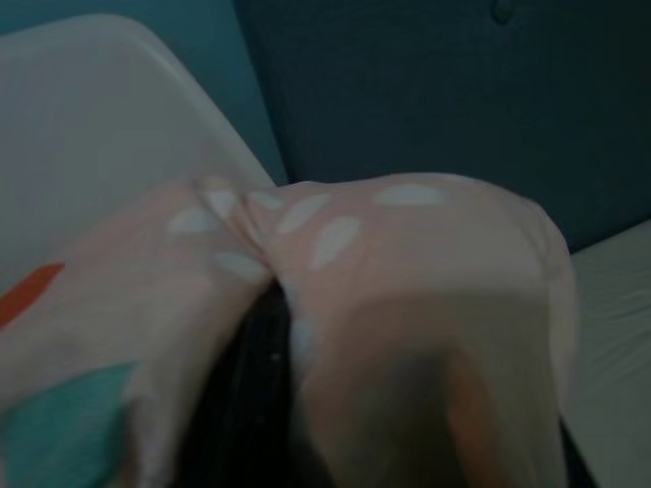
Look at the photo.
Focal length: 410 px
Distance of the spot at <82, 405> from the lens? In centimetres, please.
6.3cm, roughly.

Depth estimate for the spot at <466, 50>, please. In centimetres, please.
It's about 32.7cm away.

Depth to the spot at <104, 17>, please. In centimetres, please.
30.1cm.

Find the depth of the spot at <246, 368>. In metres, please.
About 0.067m.

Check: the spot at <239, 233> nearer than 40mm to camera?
no

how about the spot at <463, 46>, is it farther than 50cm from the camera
no

